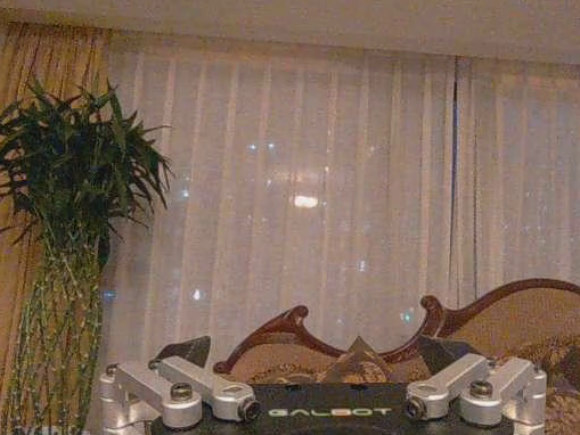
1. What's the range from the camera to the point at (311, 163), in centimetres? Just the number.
265.9
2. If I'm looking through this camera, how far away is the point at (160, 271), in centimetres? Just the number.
255.6
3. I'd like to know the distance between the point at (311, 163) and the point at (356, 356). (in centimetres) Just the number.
132.4
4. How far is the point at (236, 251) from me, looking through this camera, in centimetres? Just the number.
258.1
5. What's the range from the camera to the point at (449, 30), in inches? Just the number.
90.8
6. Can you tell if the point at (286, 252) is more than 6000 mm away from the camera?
Nope.
